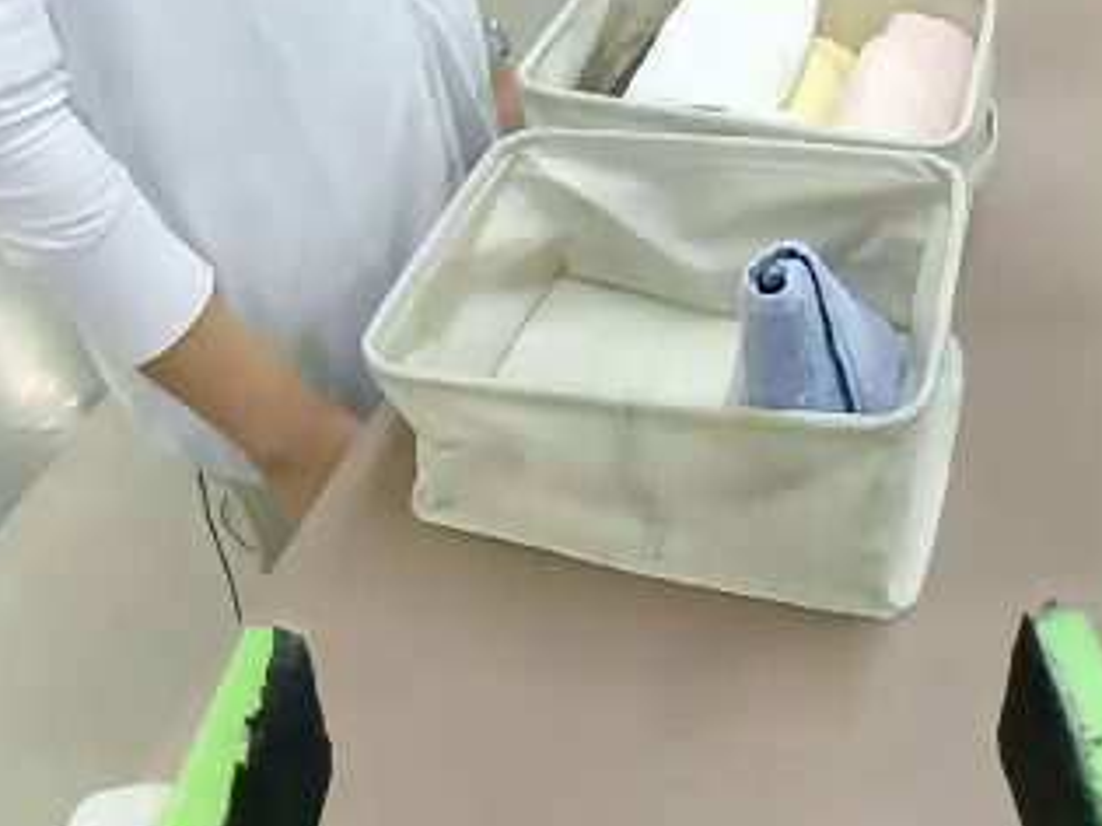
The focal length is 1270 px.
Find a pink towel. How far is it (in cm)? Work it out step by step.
Pixel: (911, 68)
Edge pixels: (855, 66), (967, 94)
Size in the image = √((967 - 855)² + (94 - 66)²) = 115 px
Real size ≈ 7.7 cm
Distance from the camera = focal length · real size / size in the image = 1270 · 7.7 / 115 = 85.0 cm
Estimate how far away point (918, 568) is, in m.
0.630
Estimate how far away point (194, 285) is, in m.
0.679
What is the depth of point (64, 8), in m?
0.616
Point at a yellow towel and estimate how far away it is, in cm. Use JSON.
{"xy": [834, 64], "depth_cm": 87.1}
